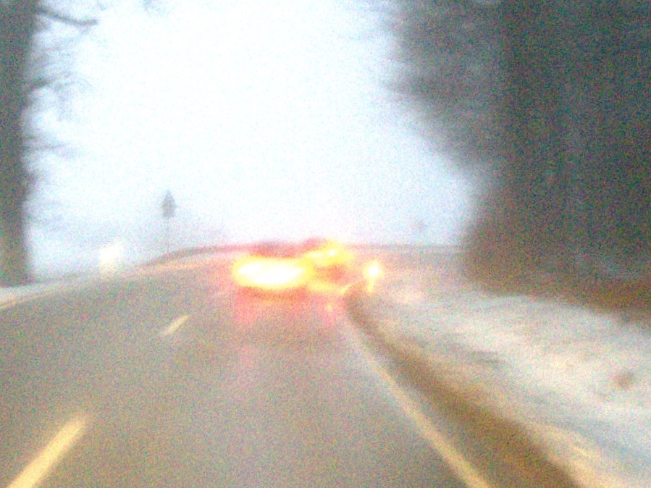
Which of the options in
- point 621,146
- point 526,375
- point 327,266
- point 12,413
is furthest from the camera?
point 327,266

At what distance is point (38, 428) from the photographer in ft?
30.4

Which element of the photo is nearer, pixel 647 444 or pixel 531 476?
pixel 531 476

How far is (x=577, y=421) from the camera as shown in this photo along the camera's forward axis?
11.5 metres

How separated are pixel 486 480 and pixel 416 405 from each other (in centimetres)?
357

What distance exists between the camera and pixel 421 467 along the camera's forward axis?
26.9 ft

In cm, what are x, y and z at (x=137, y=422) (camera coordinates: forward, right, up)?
(950, -154, -139)

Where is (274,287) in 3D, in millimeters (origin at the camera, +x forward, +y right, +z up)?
(29571, -1282, -1053)

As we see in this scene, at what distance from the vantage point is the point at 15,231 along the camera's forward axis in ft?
120

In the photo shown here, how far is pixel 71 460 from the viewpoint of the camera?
805cm

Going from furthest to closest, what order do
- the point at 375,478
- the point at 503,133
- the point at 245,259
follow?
the point at 503,133, the point at 245,259, the point at 375,478

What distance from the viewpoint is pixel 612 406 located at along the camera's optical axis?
13284mm

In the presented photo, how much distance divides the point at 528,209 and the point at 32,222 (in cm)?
1586

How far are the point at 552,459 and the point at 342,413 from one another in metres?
2.79

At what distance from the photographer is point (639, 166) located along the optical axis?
24457 millimetres

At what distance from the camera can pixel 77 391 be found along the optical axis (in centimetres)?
1118

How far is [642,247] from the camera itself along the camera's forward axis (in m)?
19.5

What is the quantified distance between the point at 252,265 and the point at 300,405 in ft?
61.7

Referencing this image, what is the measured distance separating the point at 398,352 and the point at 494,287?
53.9ft

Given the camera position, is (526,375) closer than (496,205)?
Yes

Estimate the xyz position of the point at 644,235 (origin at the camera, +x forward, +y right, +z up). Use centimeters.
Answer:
(2036, 545, 14)

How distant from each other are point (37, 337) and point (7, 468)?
9143mm

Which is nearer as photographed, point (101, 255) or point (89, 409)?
point (89, 409)
